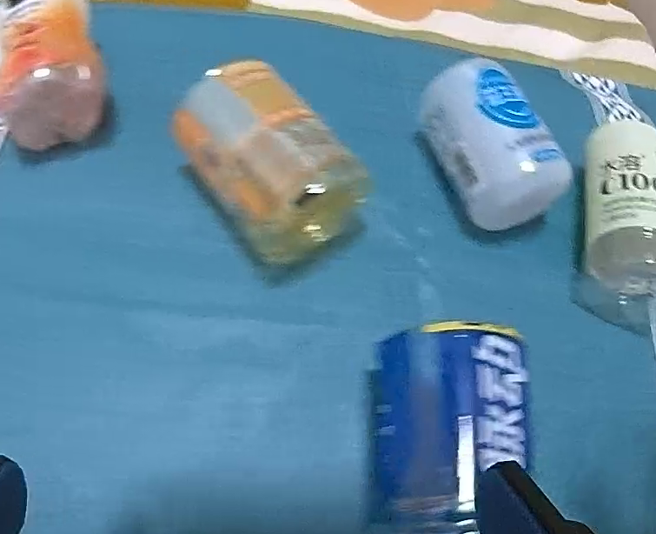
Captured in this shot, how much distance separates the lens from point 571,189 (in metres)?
0.32

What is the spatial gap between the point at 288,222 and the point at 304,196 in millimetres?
13

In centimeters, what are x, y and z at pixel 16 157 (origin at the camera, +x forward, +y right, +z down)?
(25.2, -16.6, -6.3)

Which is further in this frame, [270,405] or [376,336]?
[376,336]

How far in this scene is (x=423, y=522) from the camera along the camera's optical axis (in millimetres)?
170

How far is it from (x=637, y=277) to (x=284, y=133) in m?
0.20

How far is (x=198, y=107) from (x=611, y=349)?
10.02 inches

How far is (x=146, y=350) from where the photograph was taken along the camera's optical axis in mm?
225

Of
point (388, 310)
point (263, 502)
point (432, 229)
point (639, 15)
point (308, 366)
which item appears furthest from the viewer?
point (639, 15)

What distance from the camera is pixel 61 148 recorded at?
26.0 centimetres

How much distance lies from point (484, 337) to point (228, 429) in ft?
0.37

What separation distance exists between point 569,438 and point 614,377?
0.05 m

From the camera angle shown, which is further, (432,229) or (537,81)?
(537,81)

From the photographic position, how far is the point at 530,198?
0.851 feet

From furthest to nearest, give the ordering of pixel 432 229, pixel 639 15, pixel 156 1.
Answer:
pixel 639 15 > pixel 156 1 > pixel 432 229

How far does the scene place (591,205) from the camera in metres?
0.28

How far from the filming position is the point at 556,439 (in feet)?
0.81

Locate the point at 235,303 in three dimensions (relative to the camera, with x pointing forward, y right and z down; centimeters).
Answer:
(24.3, -4.2, 1.7)

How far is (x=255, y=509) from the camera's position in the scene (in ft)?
0.67

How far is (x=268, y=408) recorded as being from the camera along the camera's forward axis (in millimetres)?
225

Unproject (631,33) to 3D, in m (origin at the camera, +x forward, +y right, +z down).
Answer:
(0.730, 0.514, -0.392)

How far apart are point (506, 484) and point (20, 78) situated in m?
0.25

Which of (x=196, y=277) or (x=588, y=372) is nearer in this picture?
(x=196, y=277)
